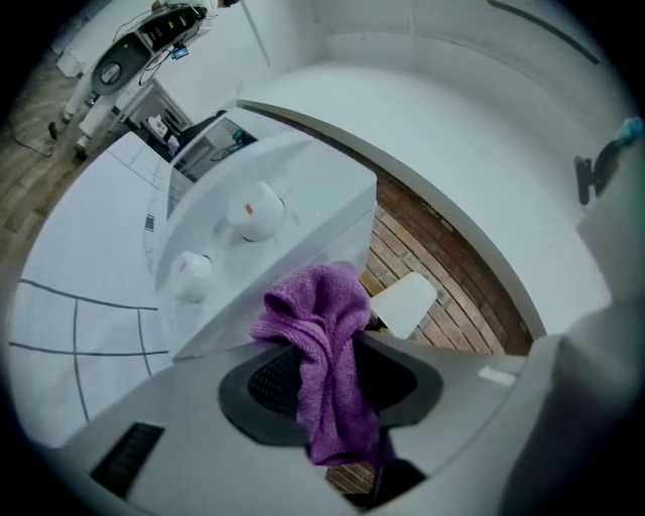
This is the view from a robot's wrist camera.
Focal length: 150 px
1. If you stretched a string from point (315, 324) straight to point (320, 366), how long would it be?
roughly 1.0 inches
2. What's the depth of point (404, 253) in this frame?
roughly 21.6 inches
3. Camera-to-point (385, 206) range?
roughly 24.4 inches
